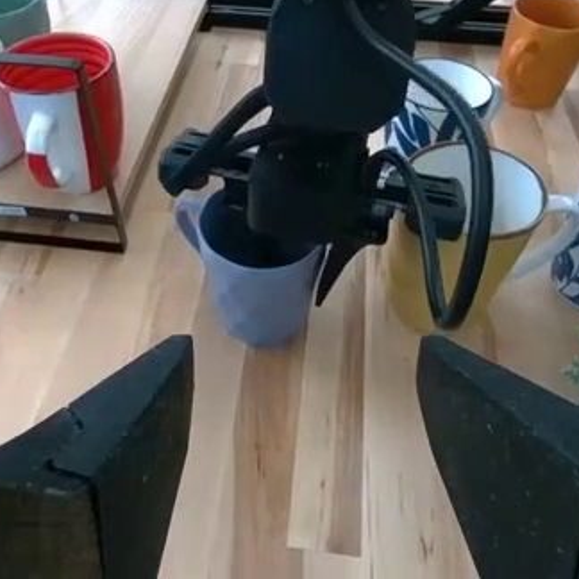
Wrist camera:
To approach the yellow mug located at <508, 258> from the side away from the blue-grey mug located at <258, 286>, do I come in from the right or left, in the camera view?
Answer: Right
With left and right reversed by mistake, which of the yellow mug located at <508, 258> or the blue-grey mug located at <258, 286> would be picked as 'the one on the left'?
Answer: The yellow mug
